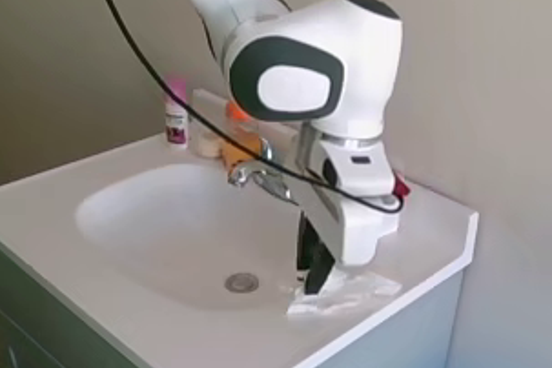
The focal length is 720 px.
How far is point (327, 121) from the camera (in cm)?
73.4
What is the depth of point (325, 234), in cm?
79.2
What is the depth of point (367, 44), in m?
0.69
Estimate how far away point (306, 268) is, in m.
0.90
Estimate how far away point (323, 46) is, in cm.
67.9
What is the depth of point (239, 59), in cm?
66.9
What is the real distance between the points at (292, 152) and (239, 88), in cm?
19.6
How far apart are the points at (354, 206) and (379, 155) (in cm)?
6.8
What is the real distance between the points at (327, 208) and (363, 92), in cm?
13.5
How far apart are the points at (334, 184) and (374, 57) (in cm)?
13.0
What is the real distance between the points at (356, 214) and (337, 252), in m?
0.05
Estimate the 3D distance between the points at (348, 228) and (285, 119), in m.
0.13
